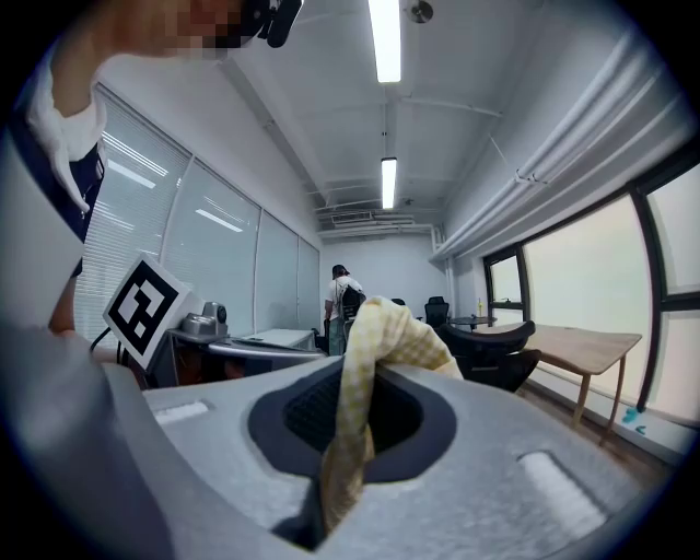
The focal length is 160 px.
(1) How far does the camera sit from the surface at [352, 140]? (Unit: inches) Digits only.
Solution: 87.7
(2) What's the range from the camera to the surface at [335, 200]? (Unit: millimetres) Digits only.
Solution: 3876
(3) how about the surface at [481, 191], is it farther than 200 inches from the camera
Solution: no
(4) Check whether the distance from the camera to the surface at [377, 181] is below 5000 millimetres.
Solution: yes
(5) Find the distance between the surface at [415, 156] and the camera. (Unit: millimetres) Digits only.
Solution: 2395
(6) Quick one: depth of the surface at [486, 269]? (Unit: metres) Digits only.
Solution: 2.719
